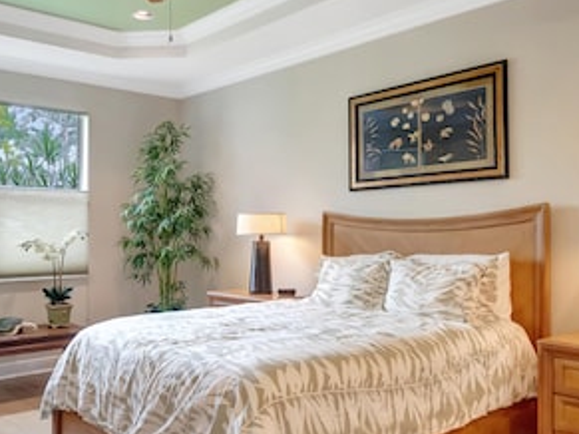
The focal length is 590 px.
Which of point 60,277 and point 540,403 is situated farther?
point 60,277

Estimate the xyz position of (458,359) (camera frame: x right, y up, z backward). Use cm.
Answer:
(76, -65, -281)

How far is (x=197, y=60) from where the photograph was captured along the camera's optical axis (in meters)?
5.00

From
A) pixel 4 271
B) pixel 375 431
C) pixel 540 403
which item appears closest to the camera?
pixel 375 431

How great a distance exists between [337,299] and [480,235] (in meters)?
0.95

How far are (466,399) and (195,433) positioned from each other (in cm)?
133

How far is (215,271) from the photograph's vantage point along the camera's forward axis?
5.64 metres

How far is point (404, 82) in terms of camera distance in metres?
4.18

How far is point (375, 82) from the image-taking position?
4357mm

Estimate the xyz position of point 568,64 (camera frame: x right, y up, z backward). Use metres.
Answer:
(1.51, 0.83, -3.47)

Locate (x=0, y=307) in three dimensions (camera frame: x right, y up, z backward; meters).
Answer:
(-2.44, -0.76, -4.73)

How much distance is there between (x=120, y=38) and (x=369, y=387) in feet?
11.9

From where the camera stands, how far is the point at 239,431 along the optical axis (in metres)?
1.93

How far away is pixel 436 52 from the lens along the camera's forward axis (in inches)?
158

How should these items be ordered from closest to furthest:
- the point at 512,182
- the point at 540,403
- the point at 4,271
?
the point at 540,403, the point at 512,182, the point at 4,271

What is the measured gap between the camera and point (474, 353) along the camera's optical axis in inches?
115

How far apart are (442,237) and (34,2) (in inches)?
126

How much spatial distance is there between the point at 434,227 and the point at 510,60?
1092 millimetres

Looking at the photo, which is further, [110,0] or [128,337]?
[110,0]

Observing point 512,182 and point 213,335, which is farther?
point 512,182

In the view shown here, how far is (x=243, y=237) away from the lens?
17.7ft

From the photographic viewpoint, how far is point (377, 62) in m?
4.35

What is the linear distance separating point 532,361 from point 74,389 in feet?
7.85
